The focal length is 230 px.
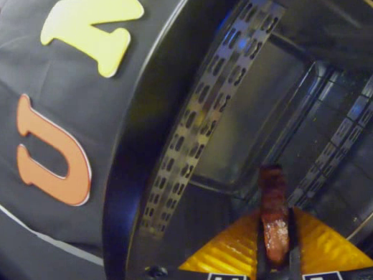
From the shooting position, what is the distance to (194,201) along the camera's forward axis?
28.4 centimetres

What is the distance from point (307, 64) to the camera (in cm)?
23.3

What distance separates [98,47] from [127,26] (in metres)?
0.089

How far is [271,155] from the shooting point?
27.4cm

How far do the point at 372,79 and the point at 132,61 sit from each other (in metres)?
0.453

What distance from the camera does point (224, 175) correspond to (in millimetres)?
314

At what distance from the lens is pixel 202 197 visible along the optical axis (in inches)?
11.71

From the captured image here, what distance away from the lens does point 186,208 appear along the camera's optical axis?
265 millimetres

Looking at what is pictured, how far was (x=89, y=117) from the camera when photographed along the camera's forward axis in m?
0.528

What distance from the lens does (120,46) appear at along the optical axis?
46.6 cm

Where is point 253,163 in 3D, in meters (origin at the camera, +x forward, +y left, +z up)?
(0.294, -0.087, -0.036)

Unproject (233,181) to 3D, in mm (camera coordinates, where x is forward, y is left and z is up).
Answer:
(315, -63, -66)

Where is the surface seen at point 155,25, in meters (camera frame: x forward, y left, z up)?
(0.438, 0.089, 0.268)

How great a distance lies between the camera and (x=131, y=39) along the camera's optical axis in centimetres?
45.7
